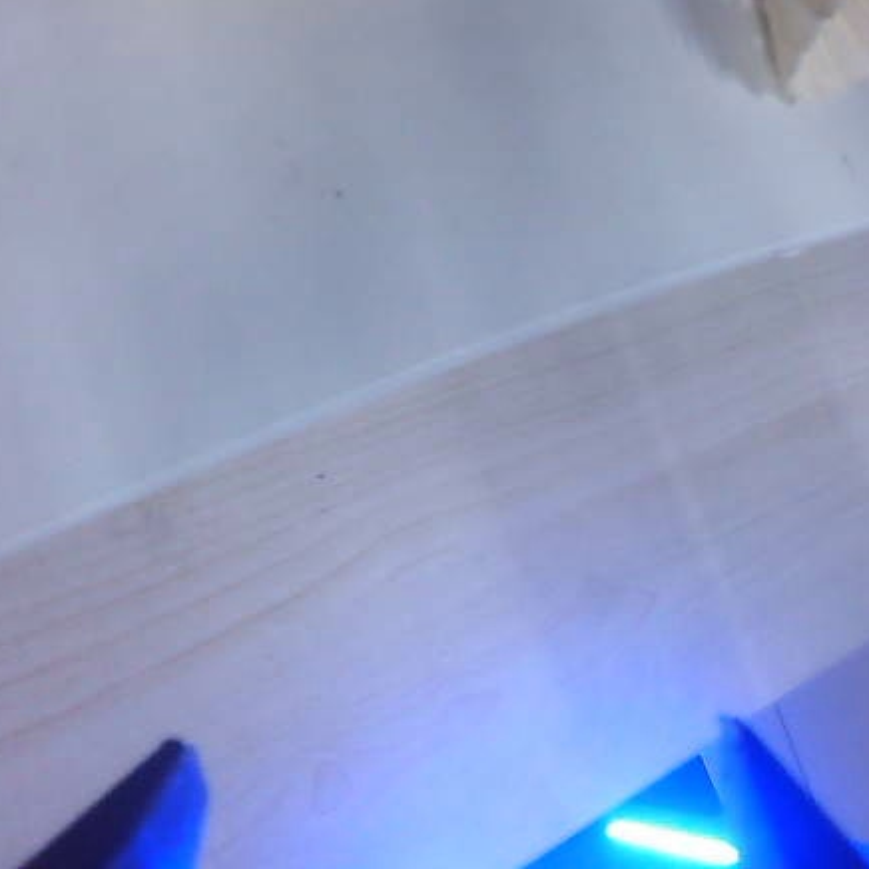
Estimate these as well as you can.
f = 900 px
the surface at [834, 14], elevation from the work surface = 9.6 cm
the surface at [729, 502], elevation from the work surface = 0.0 cm
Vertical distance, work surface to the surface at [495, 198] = 5.8 cm
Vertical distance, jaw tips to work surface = 19.5 cm
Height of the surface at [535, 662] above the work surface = 0.0 cm
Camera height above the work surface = 29.1 cm
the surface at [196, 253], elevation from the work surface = 5.8 cm
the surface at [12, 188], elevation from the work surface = 5.8 cm
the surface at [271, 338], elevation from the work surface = 5.8 cm
